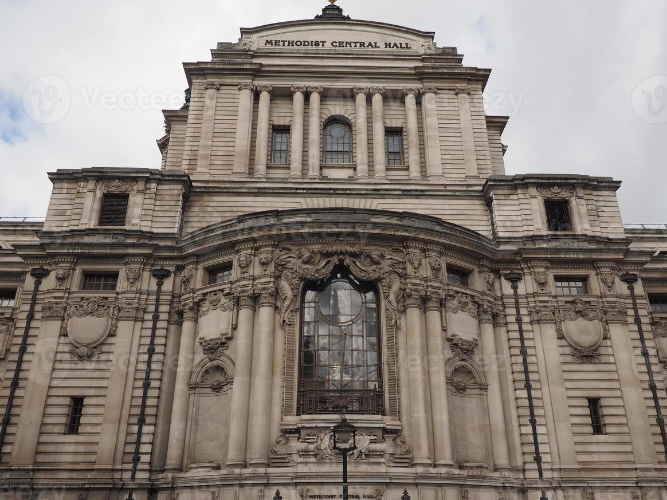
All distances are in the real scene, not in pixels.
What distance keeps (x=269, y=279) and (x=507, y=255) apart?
12.3 m

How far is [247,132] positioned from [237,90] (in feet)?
10.8

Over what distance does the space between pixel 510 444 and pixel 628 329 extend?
8431 millimetres

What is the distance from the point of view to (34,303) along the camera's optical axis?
30.2 meters

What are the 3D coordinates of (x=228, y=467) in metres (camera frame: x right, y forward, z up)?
(-4.14, 24.95, -8.64)

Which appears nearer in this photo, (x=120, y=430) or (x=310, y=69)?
(x=120, y=430)

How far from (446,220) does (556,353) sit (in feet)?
28.0

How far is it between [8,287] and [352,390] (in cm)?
2184

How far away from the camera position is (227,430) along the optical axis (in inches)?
1047

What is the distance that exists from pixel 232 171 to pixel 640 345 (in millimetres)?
23251

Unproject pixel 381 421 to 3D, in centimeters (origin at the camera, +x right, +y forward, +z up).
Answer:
(195, 2549, -697)

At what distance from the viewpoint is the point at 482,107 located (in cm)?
3865

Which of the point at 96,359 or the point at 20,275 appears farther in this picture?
the point at 20,275

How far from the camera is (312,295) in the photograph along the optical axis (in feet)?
93.5

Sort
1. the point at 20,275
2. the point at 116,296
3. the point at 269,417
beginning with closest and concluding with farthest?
the point at 269,417 < the point at 116,296 < the point at 20,275

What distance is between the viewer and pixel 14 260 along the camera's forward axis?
35.7 m

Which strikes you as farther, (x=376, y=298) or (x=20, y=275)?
(x=20, y=275)

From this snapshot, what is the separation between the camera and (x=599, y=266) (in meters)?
31.6

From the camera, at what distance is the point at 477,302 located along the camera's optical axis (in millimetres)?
30070

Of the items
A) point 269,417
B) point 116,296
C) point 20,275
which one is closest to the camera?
point 269,417

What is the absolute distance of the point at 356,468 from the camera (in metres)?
24.6

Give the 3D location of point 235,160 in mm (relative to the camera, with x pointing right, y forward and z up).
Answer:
(-5636, 36052, 5134)

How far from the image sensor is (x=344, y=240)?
2851 centimetres
